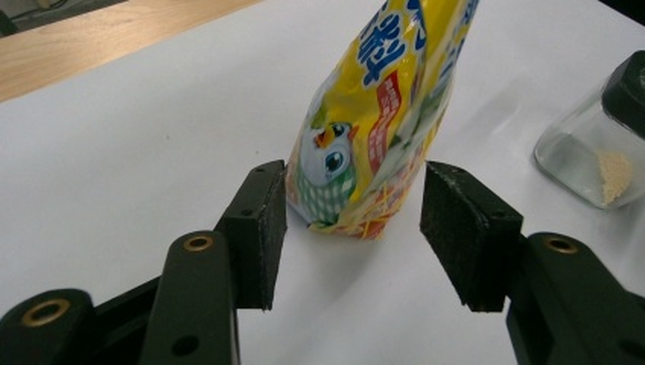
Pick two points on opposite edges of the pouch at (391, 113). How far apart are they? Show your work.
Actual size ≈ 5.5 cm
Edge pixels: (323, 84), (435, 132)
Apparent size = √((435 − 323)² + (132 − 84)²) = 122 px
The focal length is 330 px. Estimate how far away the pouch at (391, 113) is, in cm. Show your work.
Depth = focal length × actual size / apparent size = 330 × 5.5 / 122 = 14.9 cm
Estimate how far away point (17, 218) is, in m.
0.179
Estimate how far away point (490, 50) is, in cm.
34.0
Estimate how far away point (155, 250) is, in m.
0.183
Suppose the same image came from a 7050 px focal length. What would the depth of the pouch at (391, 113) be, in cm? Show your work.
Depth = focal length × actual size / apparent size = 7050 × 5.5 / 122 = 317.8 cm
